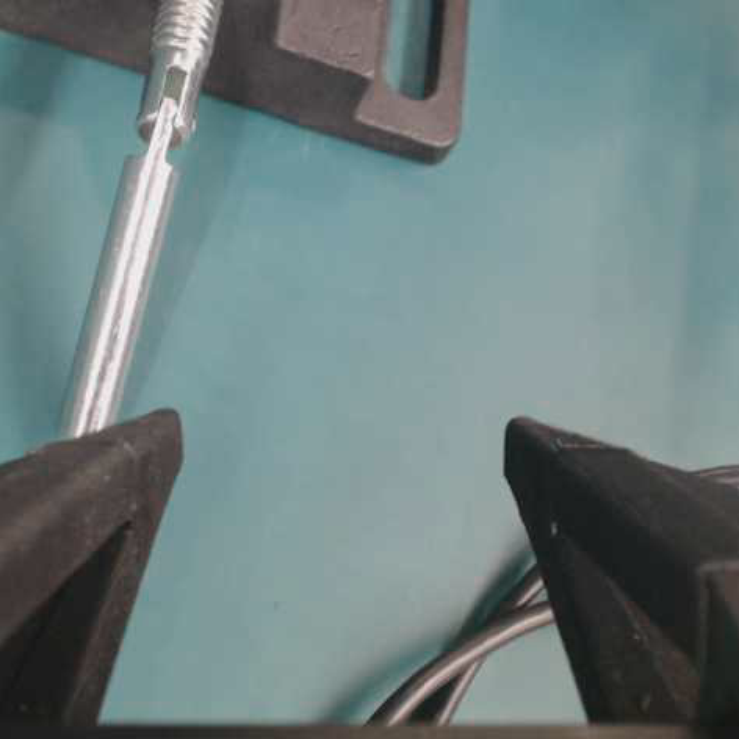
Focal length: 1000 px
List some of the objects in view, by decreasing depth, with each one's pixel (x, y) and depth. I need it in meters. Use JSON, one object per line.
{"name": "gray cable", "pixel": [443, 669], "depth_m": 0.212}
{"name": "silver metal rod", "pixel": [185, 30], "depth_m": 0.209}

